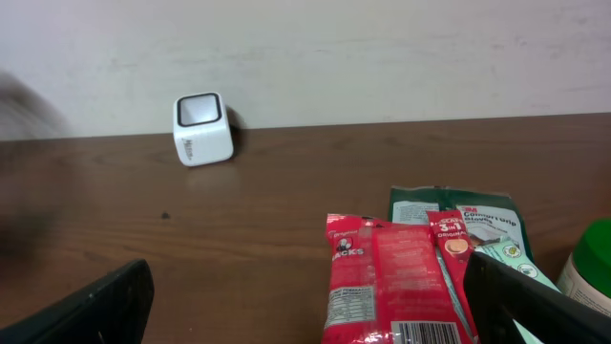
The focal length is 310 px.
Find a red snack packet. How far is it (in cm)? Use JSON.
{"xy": [391, 309], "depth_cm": 22.4}
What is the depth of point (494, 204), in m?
0.35
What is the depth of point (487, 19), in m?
0.49
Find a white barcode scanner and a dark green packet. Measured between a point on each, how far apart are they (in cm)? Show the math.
White barcode scanner: pixel (202, 133), depth ≈ 48.3 cm
Dark green packet: pixel (493, 219), depth ≈ 32.3 cm
Gap across the image ≈ 37.2 cm
Depth gap = 48.3 − 32.3 = 16.0 cm
Straight-line distance = √(gap across the image² + depth gap²) = √(37.2² + 16.0²) = 40.5 cm
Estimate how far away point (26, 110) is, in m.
0.65
